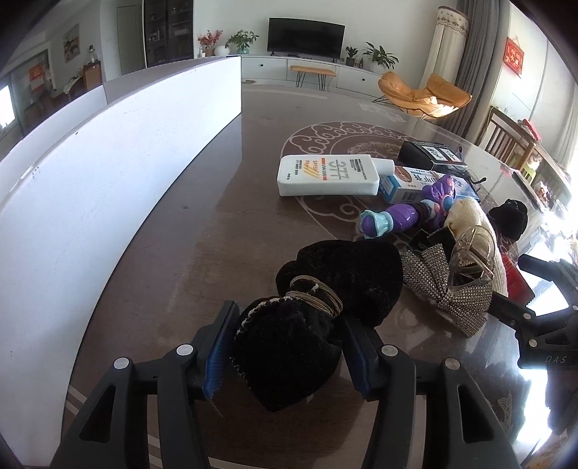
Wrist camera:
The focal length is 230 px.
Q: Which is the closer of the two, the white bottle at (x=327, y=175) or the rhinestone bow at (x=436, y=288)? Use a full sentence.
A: Of the white bottle at (x=327, y=175) and the rhinestone bow at (x=436, y=288), the shallower in depth is the rhinestone bow.
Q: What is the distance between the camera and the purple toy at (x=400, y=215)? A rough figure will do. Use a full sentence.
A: The camera sees the purple toy at (x=400, y=215) at a depth of 16 centimetres.
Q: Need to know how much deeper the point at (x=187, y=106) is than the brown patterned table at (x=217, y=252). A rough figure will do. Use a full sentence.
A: Measured from the camera, the point at (x=187, y=106) sits behind the brown patterned table at (x=217, y=252) by 3 centimetres.
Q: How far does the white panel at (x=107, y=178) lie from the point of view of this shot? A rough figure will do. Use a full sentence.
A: The camera sees the white panel at (x=107, y=178) at a depth of 11 centimetres.
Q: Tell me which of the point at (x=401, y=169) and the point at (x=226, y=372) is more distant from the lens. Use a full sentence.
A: Of the point at (x=401, y=169) and the point at (x=226, y=372), the one with the larger depth is the point at (x=401, y=169).
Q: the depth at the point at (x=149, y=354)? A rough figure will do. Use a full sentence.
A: The point at (x=149, y=354) sits 10 centimetres from the camera.
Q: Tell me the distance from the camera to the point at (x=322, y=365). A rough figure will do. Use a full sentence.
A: From where the picture was taken, the point at (x=322, y=365) is about 8 centimetres away.
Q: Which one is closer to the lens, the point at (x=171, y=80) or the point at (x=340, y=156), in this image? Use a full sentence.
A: Of the point at (x=171, y=80) and the point at (x=340, y=156), nearest the camera position is the point at (x=171, y=80).
